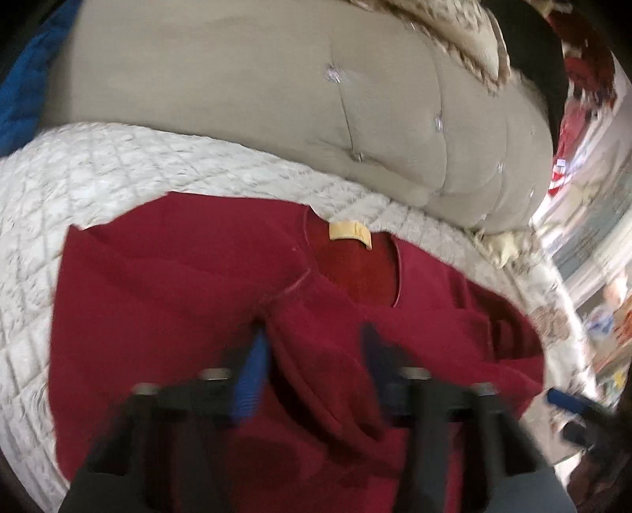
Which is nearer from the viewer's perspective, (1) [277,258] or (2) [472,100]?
(1) [277,258]

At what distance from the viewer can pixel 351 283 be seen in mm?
194

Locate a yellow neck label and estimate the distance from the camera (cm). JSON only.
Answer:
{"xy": [350, 233], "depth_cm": 21.9}

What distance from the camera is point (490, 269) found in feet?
1.260

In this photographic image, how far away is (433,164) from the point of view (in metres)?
0.307

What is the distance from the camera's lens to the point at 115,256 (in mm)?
109

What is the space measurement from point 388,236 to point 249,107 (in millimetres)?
227

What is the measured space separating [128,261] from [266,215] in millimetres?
108

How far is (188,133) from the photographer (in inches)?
10.13

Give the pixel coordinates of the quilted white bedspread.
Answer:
[79,173]

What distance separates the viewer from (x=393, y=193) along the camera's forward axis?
358 mm

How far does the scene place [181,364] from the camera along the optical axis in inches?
3.94

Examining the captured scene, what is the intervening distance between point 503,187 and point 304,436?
49.6 cm

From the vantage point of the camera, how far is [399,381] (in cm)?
7.7

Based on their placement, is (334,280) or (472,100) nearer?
(334,280)

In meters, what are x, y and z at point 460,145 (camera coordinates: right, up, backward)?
(0.215, 0.178, -0.284)

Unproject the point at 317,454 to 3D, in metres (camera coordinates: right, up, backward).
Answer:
(0.001, -0.100, -0.100)

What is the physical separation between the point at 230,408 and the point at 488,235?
0.596 m

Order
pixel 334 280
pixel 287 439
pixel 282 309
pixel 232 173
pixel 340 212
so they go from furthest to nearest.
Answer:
pixel 340 212 → pixel 232 173 → pixel 334 280 → pixel 282 309 → pixel 287 439

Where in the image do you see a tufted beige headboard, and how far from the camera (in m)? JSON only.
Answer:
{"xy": [276, 91], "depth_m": 0.232}
